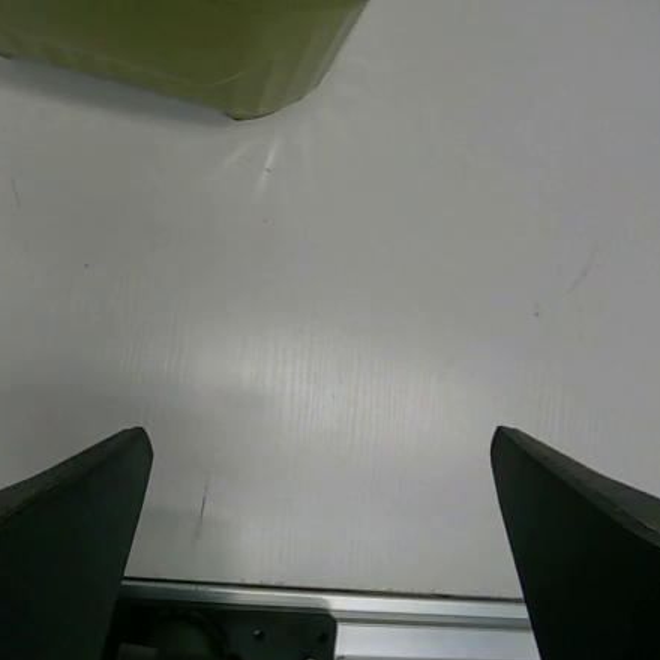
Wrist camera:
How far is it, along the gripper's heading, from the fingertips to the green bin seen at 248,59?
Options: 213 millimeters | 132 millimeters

213 millimeters

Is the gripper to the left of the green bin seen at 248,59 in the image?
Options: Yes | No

No

